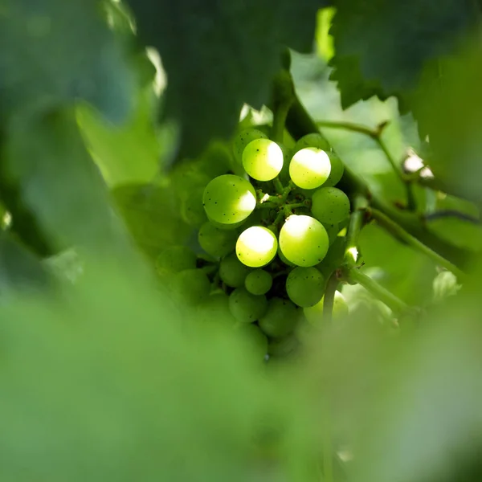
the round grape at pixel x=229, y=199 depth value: 23 cm
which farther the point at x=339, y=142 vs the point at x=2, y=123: the point at x=339, y=142
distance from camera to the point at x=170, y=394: 15 cm
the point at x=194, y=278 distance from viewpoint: 25 cm
